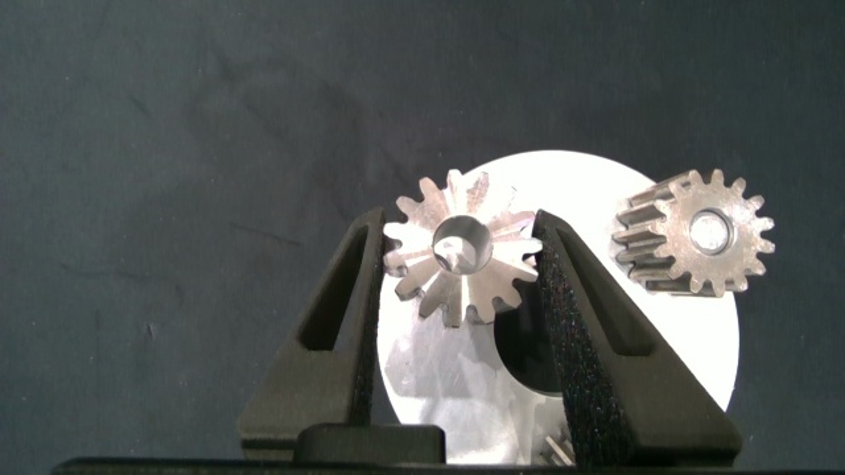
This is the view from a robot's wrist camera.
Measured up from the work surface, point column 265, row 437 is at 10 cm.
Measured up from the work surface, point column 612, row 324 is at 8 cm.
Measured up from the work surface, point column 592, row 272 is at 7 cm.
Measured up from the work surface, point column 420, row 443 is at 11 cm.
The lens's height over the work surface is 17 cm.
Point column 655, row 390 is 10 cm above the work surface.
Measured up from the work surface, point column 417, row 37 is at 0 cm.
